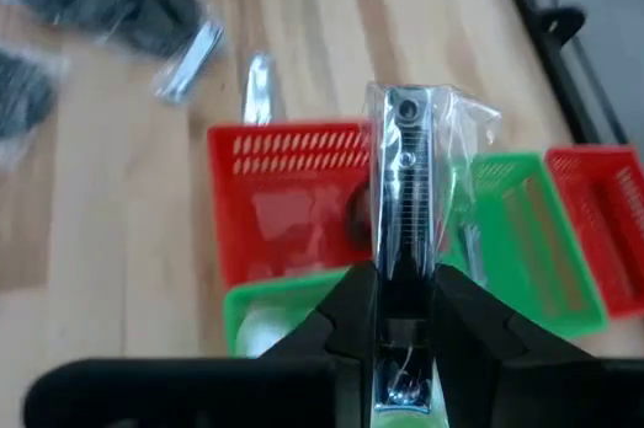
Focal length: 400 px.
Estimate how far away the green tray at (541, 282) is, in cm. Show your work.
True size ≈ 7.7 cm
Opposite edges: (484, 267), (571, 229)
Apparent size = √((571 - 484)² + (267 - 229)²) = 95 px
Distance from the camera = focal length × true size / apparent size = 400 × 7.7 / 95 = 32.4 cm
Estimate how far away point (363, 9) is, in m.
0.427
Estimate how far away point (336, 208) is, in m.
0.328
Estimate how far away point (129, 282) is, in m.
0.263
